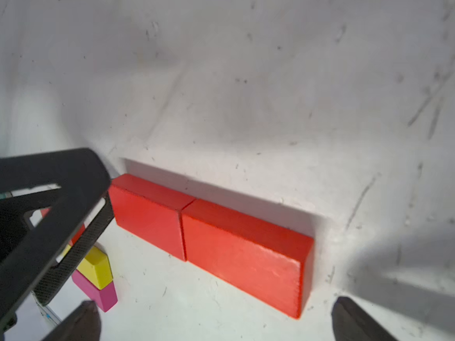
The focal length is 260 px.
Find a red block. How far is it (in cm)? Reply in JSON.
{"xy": [258, 255], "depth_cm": 10.4}
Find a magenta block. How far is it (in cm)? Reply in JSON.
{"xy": [104, 296], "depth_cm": 25.0}
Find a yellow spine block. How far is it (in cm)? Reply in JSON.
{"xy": [94, 267], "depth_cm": 23.2}
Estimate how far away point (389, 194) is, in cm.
8.2
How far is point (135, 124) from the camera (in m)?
0.146
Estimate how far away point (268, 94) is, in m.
0.094
